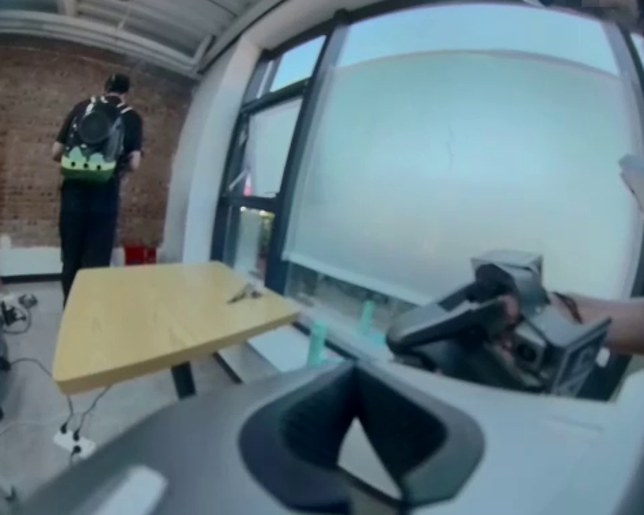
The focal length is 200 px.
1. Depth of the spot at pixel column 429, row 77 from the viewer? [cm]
71.8 cm or so.
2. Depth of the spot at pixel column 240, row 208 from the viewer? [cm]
189.5 cm or so.
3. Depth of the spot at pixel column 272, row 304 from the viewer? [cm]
63.8 cm or so.
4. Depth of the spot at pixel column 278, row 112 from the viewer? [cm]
150.1 cm or so.
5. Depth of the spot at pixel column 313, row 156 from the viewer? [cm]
117.4 cm or so.
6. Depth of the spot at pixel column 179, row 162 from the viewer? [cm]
196.1 cm or so.
